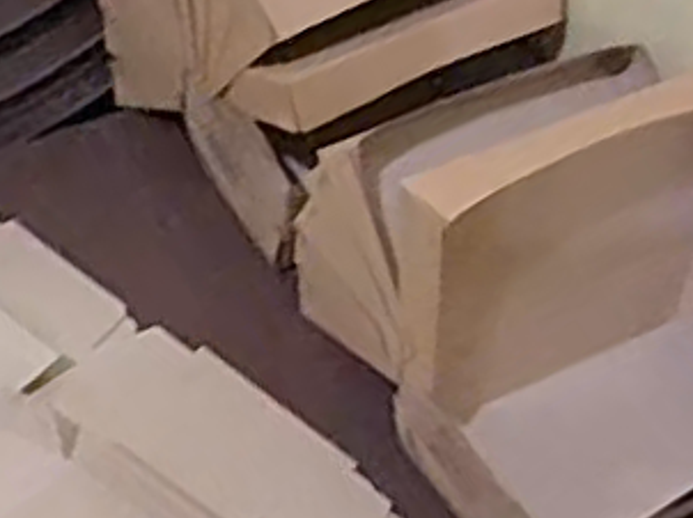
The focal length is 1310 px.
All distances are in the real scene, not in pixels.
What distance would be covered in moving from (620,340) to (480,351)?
2.87 inches

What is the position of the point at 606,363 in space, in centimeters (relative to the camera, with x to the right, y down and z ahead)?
(13.3, 5.3, 67.4)

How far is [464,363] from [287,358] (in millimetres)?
96

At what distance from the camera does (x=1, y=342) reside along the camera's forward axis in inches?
26.56

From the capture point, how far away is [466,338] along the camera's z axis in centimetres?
66.6

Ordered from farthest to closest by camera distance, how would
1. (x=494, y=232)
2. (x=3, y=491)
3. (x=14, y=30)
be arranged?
(x=14, y=30)
(x=494, y=232)
(x=3, y=491)

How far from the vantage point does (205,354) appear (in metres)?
0.689

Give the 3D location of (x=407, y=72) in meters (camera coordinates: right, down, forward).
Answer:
(0.032, -0.099, 0.691)

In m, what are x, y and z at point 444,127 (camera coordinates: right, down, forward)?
(0.049, -0.067, 0.661)

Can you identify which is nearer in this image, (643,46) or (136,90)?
(643,46)

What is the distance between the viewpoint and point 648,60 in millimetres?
673

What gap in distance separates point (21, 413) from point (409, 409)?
188 millimetres

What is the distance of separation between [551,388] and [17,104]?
39.2 centimetres

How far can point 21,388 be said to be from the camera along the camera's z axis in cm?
65.3

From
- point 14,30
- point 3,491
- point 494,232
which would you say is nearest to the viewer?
point 3,491

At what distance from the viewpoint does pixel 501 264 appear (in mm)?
669

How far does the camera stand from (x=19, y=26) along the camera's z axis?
824 millimetres

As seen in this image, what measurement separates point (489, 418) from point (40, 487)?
221mm

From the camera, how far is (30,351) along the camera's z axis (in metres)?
0.671

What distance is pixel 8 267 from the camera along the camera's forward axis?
0.720 m

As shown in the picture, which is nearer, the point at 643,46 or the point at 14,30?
the point at 643,46

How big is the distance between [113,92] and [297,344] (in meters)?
0.250

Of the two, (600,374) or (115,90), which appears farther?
(115,90)
